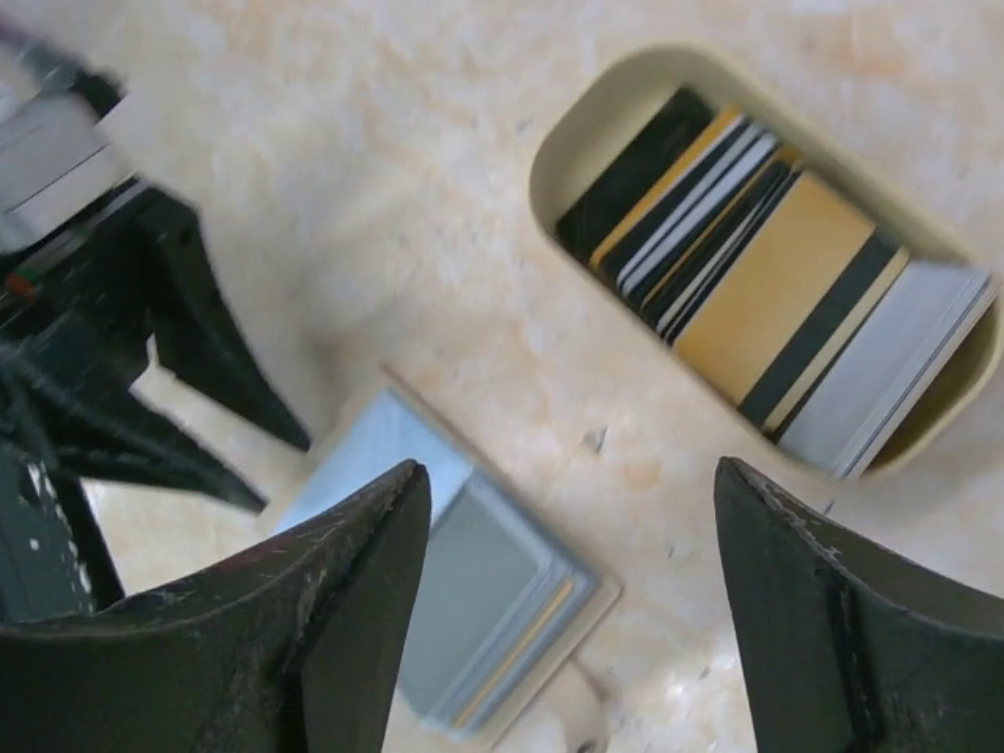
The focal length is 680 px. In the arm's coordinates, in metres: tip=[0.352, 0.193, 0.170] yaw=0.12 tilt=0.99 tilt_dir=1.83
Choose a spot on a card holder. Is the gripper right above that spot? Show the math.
Card holder: pixel (642, 79)
Going straight down, the gripper lands at: (652, 465)
Offset right in the picture ≈ 0.000 m
Offset up in the picture ≈ 0.162 m
Picture right, in the arm's axes = (cos(yaw), sin(yaw)) = (cos(0.12), sin(0.12)) = (0.993, 0.120)
Picture up, in the arm's axes = (-sin(yaw), cos(yaw)) = (-0.120, 0.993)
Move = offset right × picture right + offset up × picture up = 0.000 × (0.993, 0.120) + 0.162 × (-0.120, 0.993) = (-0.019, 0.161) m
Target = tip + move = (0.352, 0.193) + (-0.019, 0.161) = (0.333, 0.354) m
Distance to move = √((-0.019)² + 0.161²) = 0.162 m
Lined up (within 0.02 m)? 0.162 ≥ 0.02, so no
